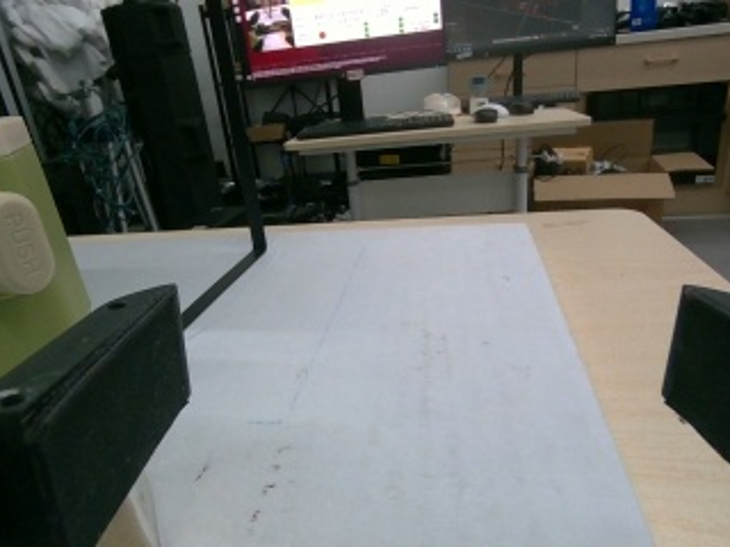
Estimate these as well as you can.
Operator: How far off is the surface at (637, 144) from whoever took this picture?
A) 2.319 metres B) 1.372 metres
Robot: A
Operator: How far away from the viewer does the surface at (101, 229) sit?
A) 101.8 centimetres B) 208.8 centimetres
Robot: B
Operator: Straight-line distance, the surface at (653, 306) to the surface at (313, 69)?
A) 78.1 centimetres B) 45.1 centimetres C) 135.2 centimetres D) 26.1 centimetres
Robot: C
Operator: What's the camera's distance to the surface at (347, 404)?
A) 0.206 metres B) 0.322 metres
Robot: A
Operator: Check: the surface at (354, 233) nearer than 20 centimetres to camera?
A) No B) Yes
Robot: A
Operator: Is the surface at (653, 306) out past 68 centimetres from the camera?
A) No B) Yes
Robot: A
